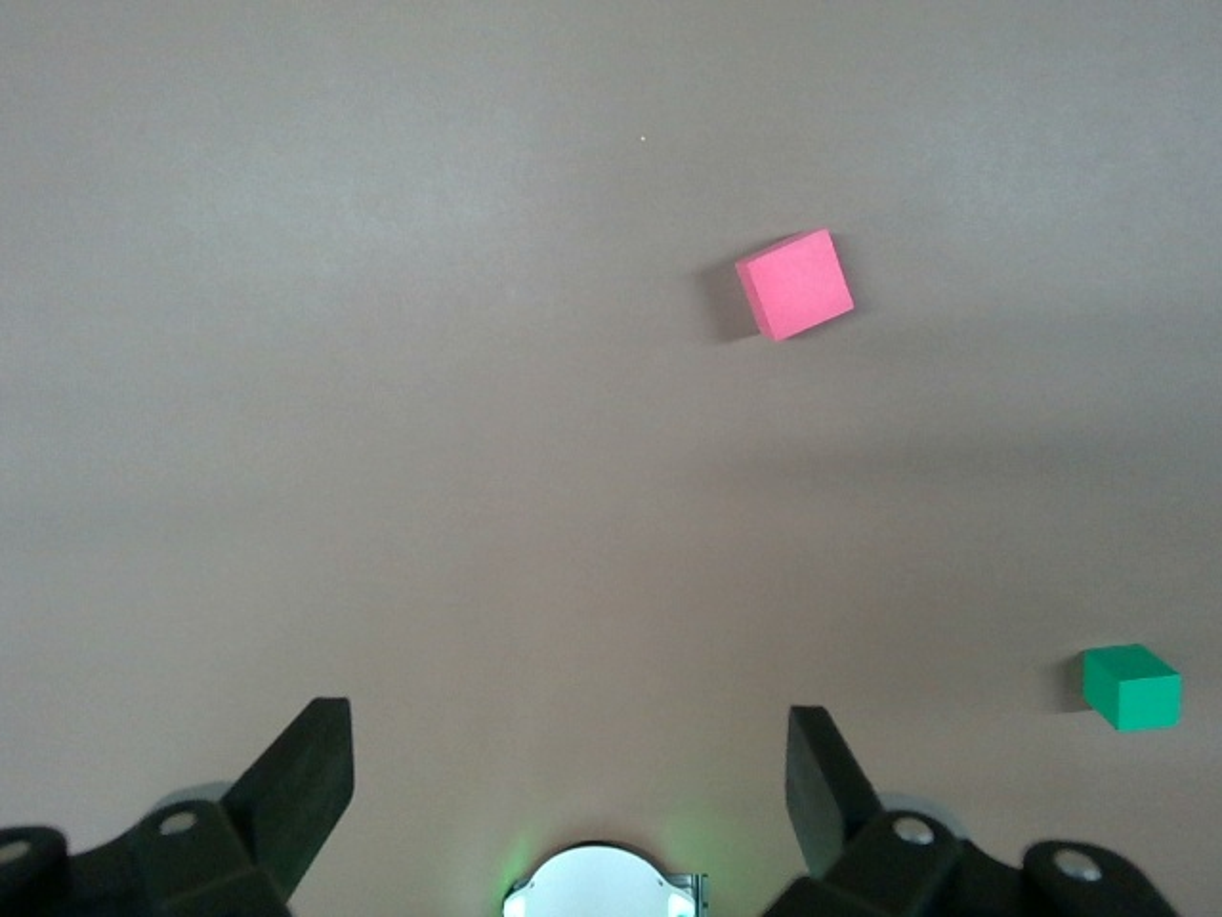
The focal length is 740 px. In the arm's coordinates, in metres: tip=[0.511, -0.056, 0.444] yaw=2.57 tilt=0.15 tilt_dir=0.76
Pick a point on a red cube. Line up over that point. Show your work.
Red cube: at (797, 285)
Spot straight below the gripper: (623, 414)
Gap right in the image ≈ 0.124 m
Gap up in the image ≈ 0.099 m
Image right, in the arm's axes = (cos(yaw), sin(yaw)) = (cos(2.57), sin(2.57)) = (-0.841, 0.541)
Image up, in the arm's axes = (-sin(yaw), cos(yaw)) = (-0.541, -0.841)
Move = gap right * image right + gap up * image up = 0.124 * (-0.841, 0.541) + 0.099 * (-0.541, -0.841) = (-0.158, -0.016) m
Target = tip + move = (0.511, -0.056) + (-0.158, -0.016) = (0.353, -0.072) m
Distance to move = sqrt((-0.158)^2 + (-0.016)^2) = 0.159 m
Lined up already (within 0.02 m)? 0.159 >= 0.02, so no
